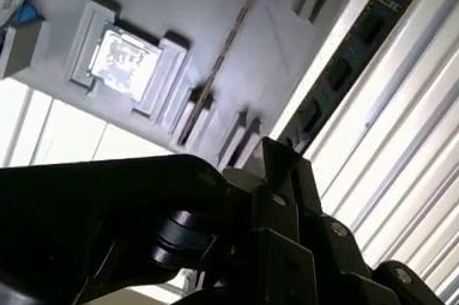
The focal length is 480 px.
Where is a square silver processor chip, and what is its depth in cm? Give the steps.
Location: (124, 62)
Edges: (97, 49), (151, 76)
Span in the image = √((151 − 97)² + (76 − 49)²) = 60 px
Actual span ≈ 3.6 cm
Distance = focal length × actual span / span in the image = 480 × 3.6 / 60 = 28.8 cm
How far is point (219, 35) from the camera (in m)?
0.294
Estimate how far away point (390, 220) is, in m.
0.370
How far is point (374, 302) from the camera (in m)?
0.091
